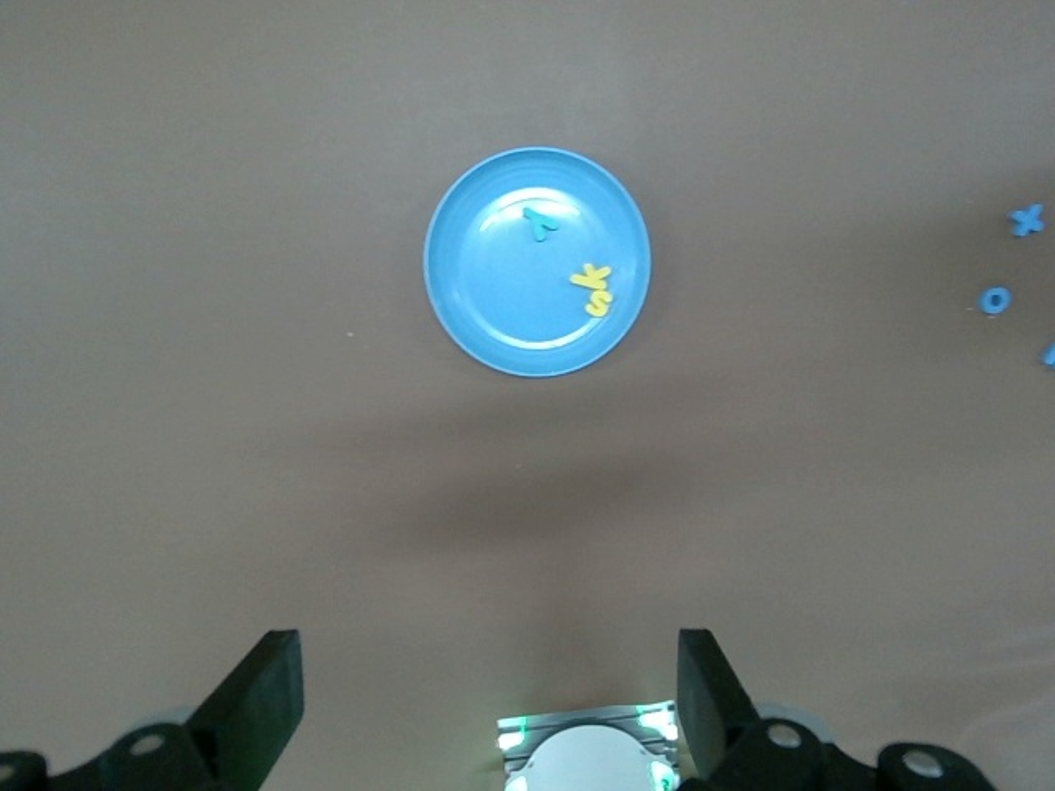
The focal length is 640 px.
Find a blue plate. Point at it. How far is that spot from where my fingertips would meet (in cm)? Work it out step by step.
Where the fingertips would meet: pixel (492, 644), depth ≈ 16.4 cm
Blue plate: pixel (536, 243), depth ≈ 57.3 cm
Ahead = object depth - fingertip depth = 57.3 - 16.4 = 40.9 cm
Right of the fingertips ≈ 1.4 cm
Down from the fingertips ≈ -20.5 cm
Straight-line distance = √(ahead² + right² + down²) = √(40.9² + 1.4² + (-20.5)²) = 45.8 cm
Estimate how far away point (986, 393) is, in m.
0.62
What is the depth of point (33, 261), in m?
0.57
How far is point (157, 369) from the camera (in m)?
0.59
